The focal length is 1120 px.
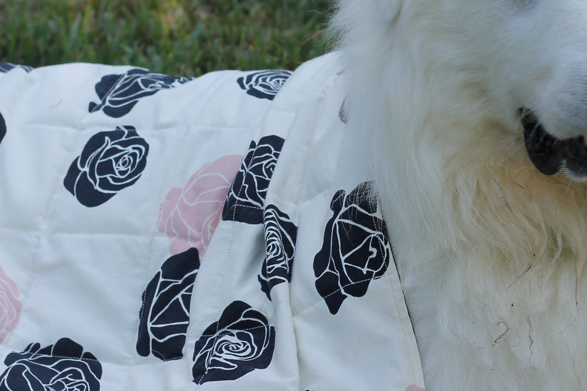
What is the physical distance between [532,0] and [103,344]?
1251mm

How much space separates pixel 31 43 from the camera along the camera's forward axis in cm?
427

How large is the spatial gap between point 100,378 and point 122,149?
0.56 meters

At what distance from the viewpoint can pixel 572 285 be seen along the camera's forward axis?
2.30 meters

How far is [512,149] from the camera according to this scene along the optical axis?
2214 mm

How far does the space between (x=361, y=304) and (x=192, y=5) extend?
8.86 feet

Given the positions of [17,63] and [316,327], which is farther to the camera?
[17,63]

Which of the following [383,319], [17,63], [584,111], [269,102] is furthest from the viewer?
[17,63]

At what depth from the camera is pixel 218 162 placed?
2671 millimetres

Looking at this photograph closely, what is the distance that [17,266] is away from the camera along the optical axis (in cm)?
271

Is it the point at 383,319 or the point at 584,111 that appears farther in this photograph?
the point at 383,319

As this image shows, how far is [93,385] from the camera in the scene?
2564 millimetres

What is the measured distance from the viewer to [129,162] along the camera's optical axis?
2707mm

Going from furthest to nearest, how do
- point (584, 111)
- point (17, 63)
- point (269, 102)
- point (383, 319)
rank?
point (17, 63) > point (269, 102) > point (383, 319) > point (584, 111)

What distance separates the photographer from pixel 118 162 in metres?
2.71

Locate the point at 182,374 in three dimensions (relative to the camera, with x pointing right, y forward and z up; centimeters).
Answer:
(-25, 247, -40)

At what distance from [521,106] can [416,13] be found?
285 millimetres

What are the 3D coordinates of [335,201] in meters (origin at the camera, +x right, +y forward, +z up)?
(0.09, 2.43, -0.01)

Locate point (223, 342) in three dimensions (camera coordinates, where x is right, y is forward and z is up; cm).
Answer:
(-15, 239, -31)

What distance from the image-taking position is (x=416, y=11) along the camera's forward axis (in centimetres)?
223

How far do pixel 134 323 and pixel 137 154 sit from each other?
1.36 ft

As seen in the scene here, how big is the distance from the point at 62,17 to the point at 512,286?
2.83 m
